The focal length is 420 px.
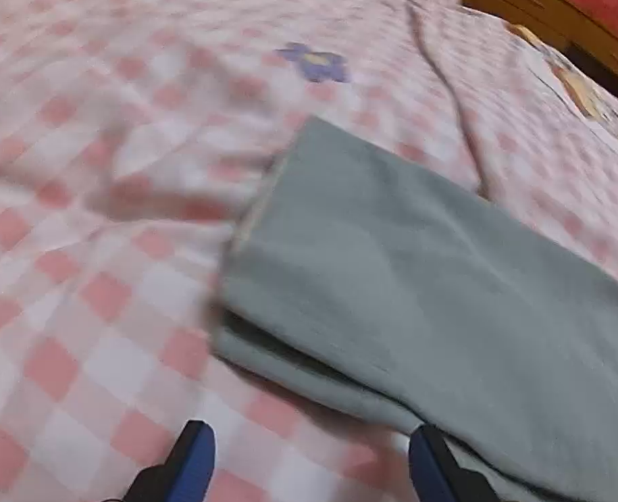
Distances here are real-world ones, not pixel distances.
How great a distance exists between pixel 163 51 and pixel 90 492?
24.8 centimetres

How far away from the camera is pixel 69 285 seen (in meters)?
0.14

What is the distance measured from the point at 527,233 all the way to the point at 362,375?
0.526 ft

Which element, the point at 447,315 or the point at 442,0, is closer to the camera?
the point at 447,315

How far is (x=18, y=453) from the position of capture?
8.9 cm

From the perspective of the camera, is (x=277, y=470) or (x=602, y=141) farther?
(x=602, y=141)

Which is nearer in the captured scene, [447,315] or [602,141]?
[447,315]

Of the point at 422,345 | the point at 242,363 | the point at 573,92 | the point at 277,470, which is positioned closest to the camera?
the point at 277,470

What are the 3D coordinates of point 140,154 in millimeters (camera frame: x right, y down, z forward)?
(-82, -50, 191)

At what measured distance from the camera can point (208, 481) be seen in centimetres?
9.8

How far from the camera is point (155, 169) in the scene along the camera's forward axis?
18.6cm

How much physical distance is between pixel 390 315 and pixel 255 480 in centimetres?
8.4

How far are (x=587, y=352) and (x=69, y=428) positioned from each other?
9.79 inches

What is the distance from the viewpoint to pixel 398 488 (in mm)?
116

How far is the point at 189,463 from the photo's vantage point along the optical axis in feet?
0.29

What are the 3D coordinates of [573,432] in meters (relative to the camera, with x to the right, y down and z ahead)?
(0.122, 0.077, 0.147)

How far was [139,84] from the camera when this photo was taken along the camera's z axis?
8.71 inches

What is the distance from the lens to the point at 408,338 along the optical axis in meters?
0.16

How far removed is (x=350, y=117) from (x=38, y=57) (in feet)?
0.66

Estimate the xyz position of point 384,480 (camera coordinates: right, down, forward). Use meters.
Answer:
(0.025, 0.073, 0.118)

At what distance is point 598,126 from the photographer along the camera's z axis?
49.8 cm

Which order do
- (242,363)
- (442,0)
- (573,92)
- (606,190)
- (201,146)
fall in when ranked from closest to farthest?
(242,363), (201,146), (606,190), (573,92), (442,0)

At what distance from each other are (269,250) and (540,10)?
2.17m
